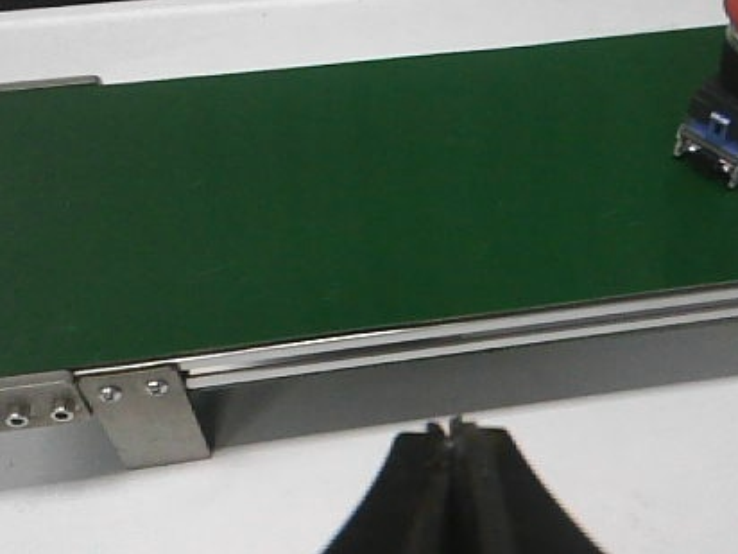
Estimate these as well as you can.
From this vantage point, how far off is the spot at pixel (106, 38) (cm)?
53.2 centimetres

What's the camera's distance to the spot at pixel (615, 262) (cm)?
32.7 centimetres

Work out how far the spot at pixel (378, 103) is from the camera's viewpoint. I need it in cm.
38.9 centimetres

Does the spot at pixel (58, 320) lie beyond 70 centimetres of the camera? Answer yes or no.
No

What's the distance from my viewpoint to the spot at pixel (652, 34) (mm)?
407 millimetres

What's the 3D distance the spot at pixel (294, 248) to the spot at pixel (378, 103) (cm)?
8.8 centimetres

